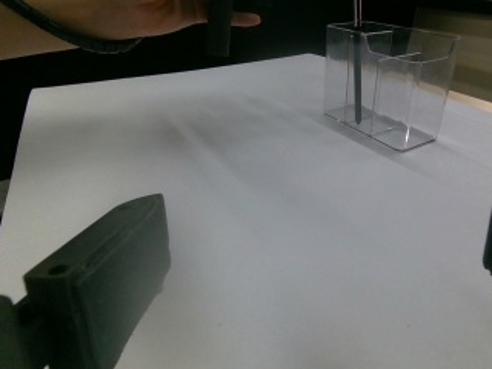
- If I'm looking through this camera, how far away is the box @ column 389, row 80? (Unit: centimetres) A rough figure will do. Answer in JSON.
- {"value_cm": 30}
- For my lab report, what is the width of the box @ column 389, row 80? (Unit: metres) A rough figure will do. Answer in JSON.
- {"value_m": 0.13}
